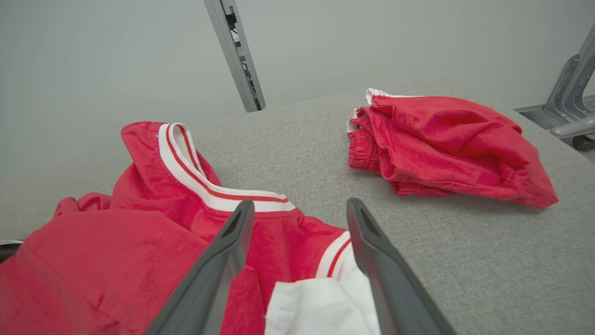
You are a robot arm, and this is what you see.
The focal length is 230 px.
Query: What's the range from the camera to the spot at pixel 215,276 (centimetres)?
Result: I'd estimate 6.9cm.
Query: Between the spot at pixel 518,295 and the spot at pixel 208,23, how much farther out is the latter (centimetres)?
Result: The spot at pixel 208,23 is 40.9cm farther back.
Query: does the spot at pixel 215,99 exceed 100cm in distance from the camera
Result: No.
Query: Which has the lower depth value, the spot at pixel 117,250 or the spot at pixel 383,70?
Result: Closer: the spot at pixel 117,250
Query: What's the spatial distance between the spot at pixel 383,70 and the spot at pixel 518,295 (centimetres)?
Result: Just about 66.8cm.
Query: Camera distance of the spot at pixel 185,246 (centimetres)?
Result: I'd say 13.8cm.
